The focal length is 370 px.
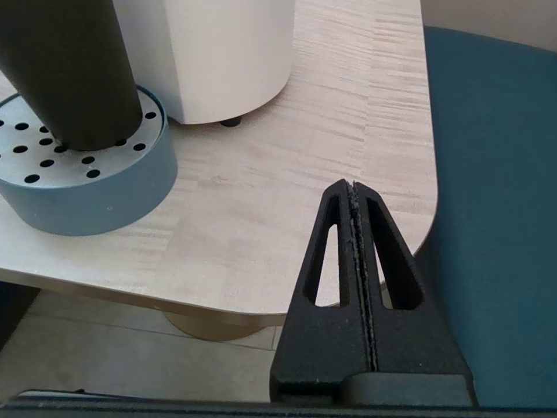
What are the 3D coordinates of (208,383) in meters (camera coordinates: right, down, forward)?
(-0.169, 0.427, 0.928)

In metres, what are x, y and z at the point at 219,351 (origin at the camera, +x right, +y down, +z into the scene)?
(-0.151, 0.367, 0.976)

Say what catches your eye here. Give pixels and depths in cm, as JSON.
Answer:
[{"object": "drip tray", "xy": [76, 186], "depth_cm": 23.7}, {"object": "cup", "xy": [59, 69], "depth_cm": 21.2}]

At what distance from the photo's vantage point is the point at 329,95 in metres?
0.383

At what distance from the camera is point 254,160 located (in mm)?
322

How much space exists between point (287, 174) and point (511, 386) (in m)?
0.433

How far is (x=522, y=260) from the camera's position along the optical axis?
1.930 feet

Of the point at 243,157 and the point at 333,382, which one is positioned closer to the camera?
the point at 333,382

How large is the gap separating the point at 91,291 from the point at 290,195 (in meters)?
0.150

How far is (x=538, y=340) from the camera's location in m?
0.504

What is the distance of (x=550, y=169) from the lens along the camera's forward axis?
721 millimetres

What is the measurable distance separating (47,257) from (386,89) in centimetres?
34.0

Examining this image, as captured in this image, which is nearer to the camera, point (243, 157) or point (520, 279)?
point (243, 157)

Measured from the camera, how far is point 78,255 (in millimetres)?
261

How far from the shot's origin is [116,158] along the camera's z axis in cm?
25.4

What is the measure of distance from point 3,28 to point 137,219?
0.134m

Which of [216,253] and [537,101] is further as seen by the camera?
[537,101]

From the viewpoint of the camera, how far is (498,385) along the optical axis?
1.533ft
